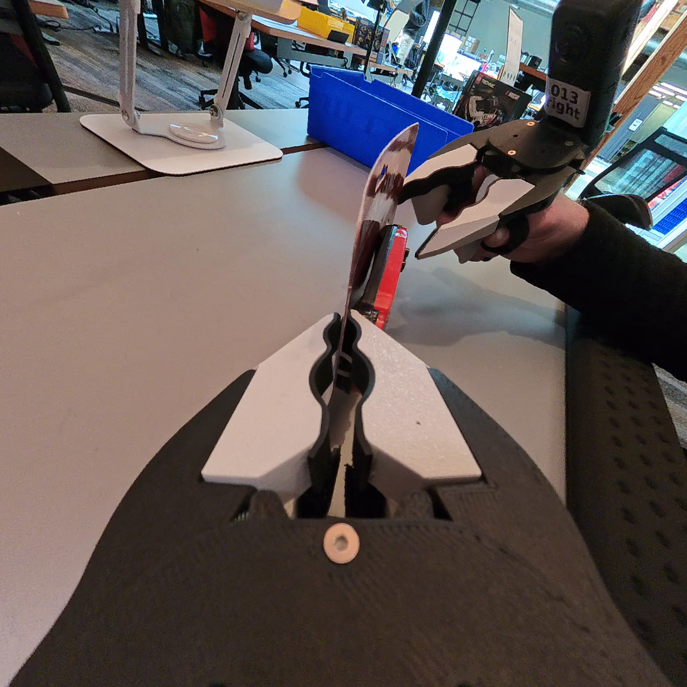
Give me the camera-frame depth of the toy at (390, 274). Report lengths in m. 0.178 m
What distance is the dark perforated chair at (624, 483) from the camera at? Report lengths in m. 0.213 m
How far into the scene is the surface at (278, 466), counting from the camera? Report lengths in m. 0.065 m
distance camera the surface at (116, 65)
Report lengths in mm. 2740 mm
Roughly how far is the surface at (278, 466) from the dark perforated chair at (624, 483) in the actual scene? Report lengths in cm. 27.7 cm
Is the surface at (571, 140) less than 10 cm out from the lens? No
